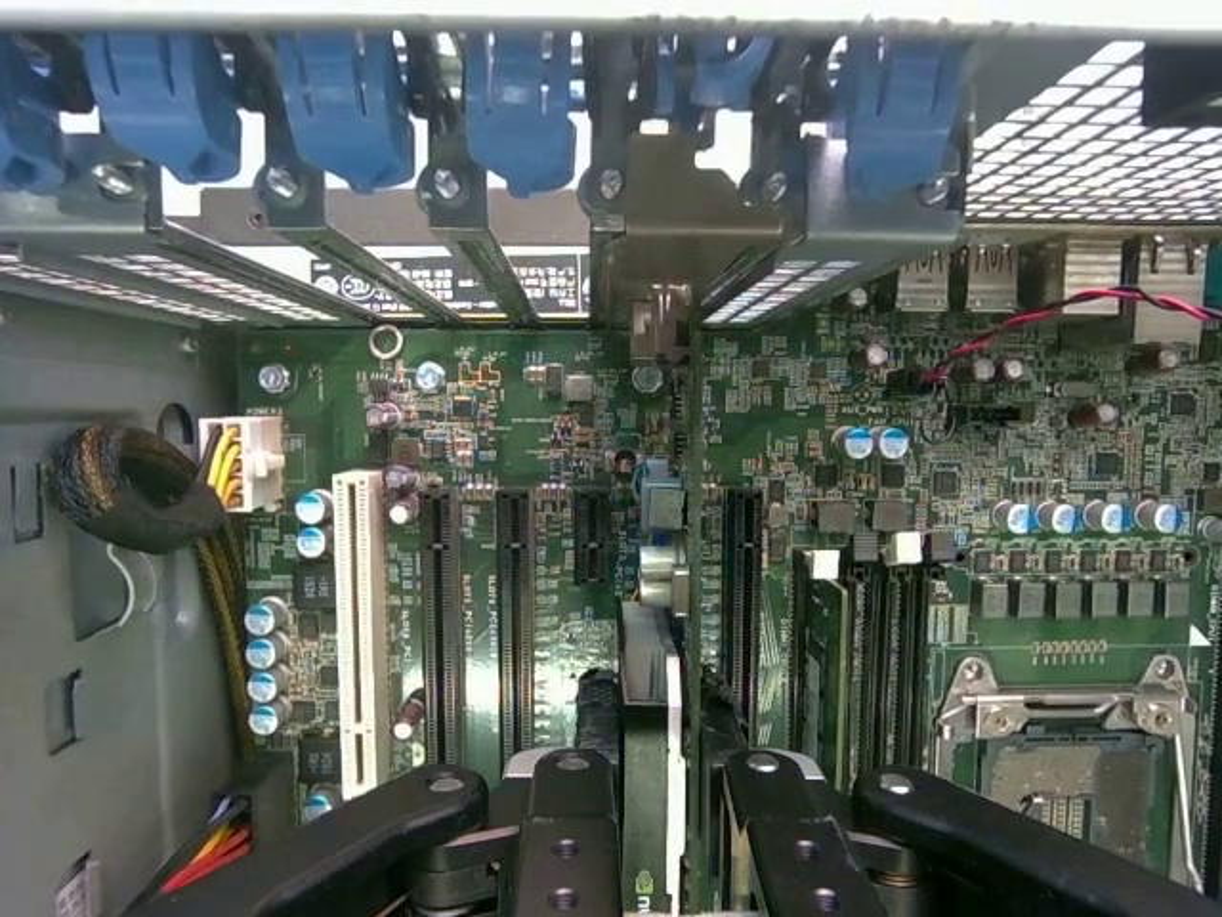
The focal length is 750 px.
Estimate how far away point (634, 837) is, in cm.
12.1
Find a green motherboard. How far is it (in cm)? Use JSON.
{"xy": [802, 423], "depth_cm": 20.5}
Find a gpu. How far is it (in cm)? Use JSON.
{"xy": [650, 709], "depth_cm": 12.1}
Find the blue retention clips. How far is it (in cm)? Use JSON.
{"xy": [518, 98], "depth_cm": 7.9}
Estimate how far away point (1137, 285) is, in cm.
17.6
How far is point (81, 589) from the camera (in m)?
0.151
